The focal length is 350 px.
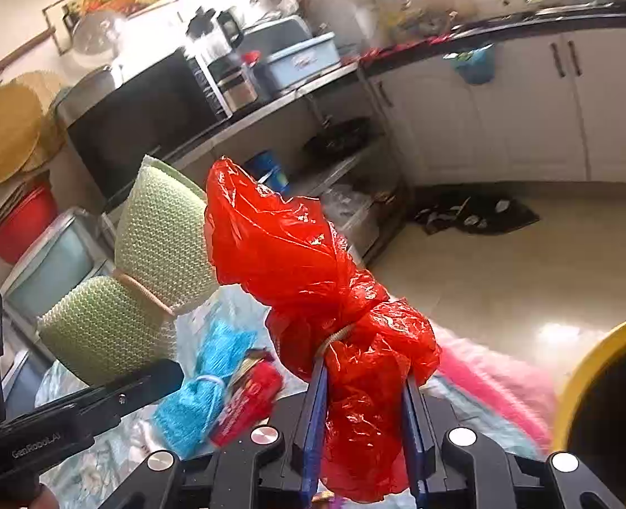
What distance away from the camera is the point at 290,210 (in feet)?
0.438

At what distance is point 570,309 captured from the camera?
30.26 inches

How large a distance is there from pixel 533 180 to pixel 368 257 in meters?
0.770

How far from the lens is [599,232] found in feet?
2.942

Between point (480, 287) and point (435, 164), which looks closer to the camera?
point (480, 287)

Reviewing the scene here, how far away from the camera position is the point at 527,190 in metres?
1.220

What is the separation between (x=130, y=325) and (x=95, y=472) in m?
0.369

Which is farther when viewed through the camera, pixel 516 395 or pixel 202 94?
pixel 202 94

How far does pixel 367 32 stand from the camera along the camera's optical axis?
4.946ft

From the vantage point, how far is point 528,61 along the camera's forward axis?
87.5 centimetres

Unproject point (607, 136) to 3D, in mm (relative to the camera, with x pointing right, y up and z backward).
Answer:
(1006, 457, -823)

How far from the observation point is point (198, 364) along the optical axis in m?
0.343

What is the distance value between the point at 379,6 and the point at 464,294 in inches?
62.59

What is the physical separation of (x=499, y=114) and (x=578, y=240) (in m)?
0.561

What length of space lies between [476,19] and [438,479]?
1892 millimetres

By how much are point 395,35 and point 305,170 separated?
0.937 meters

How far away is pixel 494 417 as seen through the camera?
0.585ft

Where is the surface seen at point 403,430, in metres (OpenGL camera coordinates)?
(0.026, -0.052, -0.089)

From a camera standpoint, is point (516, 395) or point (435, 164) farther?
point (435, 164)

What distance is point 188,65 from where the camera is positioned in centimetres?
79.7

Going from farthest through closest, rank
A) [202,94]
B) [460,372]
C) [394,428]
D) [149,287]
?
[202,94], [460,372], [149,287], [394,428]

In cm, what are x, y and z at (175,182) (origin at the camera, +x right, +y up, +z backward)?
(-8.1, 4.3, -18.6)

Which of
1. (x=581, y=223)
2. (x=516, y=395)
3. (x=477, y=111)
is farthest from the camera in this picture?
(x=477, y=111)
